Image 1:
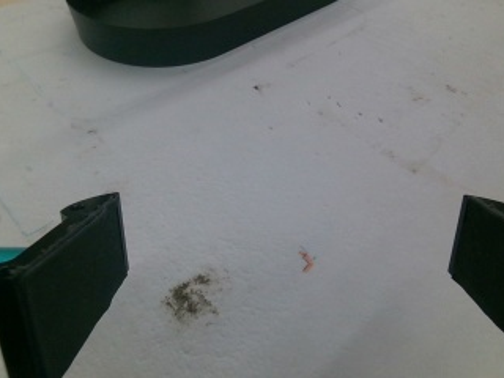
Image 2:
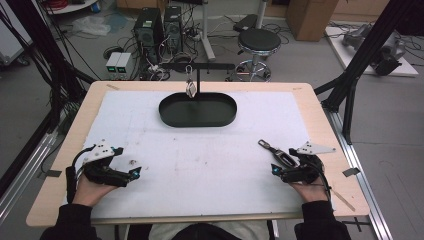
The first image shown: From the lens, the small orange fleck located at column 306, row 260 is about 0.165 m away.
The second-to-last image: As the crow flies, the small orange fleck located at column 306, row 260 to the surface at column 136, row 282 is 0.080 m.
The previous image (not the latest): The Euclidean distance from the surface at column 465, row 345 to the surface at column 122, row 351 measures 0.142 m.
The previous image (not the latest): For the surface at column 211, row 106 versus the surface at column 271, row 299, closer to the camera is the surface at column 271, row 299.
